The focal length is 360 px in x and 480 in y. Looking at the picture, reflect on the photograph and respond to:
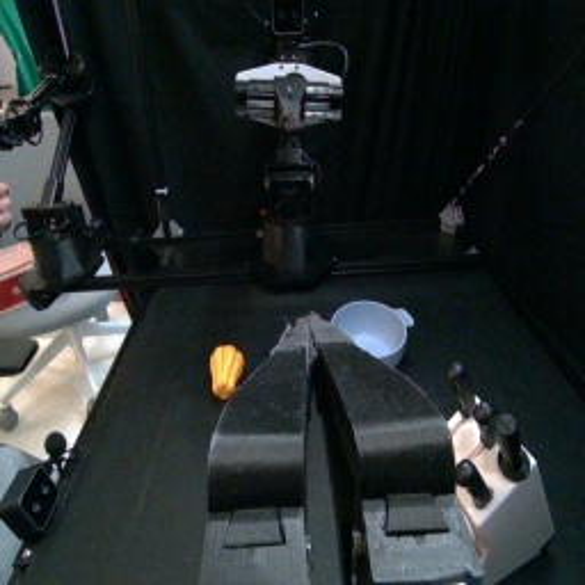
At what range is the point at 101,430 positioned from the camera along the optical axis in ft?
1.792

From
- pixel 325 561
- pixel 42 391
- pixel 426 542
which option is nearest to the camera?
pixel 426 542

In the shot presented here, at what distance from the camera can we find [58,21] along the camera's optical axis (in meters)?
0.788

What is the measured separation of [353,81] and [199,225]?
504 mm

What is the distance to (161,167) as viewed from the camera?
94.0 cm

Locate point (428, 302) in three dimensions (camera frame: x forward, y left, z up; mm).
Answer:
(767, -292, -15)

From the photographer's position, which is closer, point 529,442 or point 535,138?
point 529,442

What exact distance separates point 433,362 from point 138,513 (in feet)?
1.599

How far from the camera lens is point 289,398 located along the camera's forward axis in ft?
0.284

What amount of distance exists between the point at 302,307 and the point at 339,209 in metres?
0.329

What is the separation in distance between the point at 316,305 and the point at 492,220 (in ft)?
1.427

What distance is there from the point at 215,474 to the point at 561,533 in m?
0.487

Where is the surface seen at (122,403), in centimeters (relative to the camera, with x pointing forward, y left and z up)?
(58.8, 28.0, -13.6)

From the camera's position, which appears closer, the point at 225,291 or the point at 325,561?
the point at 325,561

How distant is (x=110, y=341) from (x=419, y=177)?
5.023 ft

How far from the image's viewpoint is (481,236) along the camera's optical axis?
0.868 metres

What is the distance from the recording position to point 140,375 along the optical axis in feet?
2.087

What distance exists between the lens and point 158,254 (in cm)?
95.8

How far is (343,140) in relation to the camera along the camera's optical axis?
946mm

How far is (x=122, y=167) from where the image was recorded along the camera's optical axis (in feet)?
3.244

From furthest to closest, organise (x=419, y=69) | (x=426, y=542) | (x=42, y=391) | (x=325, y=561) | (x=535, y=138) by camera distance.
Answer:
(x=42, y=391)
(x=419, y=69)
(x=535, y=138)
(x=325, y=561)
(x=426, y=542)

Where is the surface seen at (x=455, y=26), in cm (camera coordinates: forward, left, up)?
(83.0, -38.3, 46.9)
